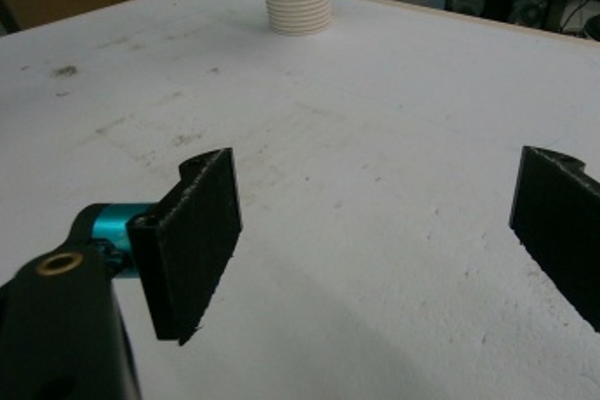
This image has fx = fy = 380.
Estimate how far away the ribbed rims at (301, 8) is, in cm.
41.5
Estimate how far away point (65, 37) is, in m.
0.45
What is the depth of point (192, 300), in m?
0.08
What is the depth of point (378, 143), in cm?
26.0
